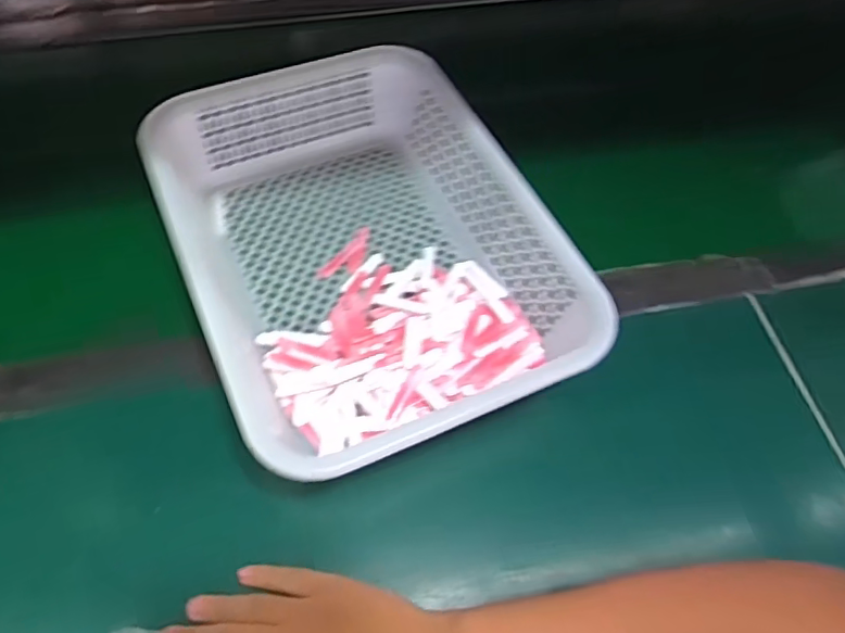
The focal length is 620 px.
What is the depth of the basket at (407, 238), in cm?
50.4
